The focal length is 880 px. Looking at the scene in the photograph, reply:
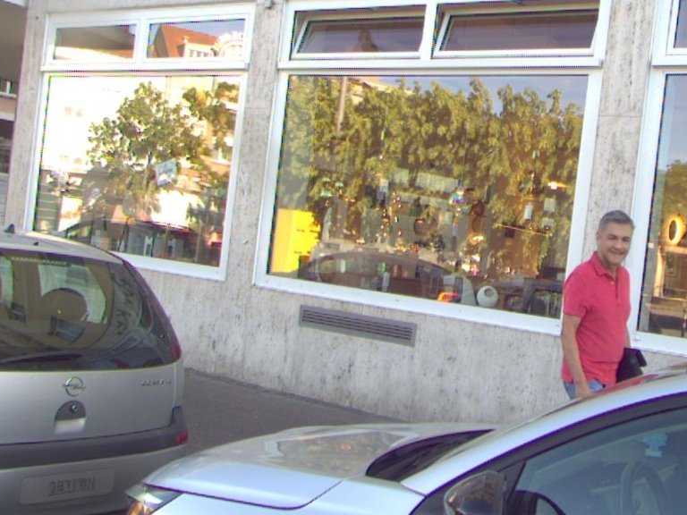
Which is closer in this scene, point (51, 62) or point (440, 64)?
point (440, 64)

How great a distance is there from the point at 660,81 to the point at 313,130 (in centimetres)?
368

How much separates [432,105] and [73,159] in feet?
21.9

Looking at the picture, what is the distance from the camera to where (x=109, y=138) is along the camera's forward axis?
11.5 meters

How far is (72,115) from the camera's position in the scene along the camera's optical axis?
10939 millimetres

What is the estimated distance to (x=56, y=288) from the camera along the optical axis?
4.00m

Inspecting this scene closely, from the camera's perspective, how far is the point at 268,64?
332 inches

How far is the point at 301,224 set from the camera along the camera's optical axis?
8.79 metres

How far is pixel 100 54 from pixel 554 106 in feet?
20.5

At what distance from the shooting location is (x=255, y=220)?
334 inches

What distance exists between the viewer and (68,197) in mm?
10664

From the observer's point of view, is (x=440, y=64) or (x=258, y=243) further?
(x=258, y=243)

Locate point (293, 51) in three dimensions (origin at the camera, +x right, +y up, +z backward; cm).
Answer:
(-43, 184, -839)

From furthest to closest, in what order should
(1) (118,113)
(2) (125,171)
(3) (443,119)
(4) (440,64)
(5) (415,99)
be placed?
(3) (443,119)
(5) (415,99)
(1) (118,113)
(2) (125,171)
(4) (440,64)

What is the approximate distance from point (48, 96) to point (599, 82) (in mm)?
6689

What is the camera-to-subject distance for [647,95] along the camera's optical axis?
20.2 feet

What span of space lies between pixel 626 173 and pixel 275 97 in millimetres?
3559

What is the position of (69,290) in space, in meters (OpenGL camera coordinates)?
(-1.17, -0.14, -4.03)

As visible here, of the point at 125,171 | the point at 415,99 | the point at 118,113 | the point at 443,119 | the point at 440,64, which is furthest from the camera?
the point at 443,119

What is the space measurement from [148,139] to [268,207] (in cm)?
407

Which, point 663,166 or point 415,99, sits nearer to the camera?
point 663,166

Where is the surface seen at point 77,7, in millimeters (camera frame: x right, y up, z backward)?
(-2887, 2654, -10313)

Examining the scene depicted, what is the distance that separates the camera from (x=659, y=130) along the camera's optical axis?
611 centimetres
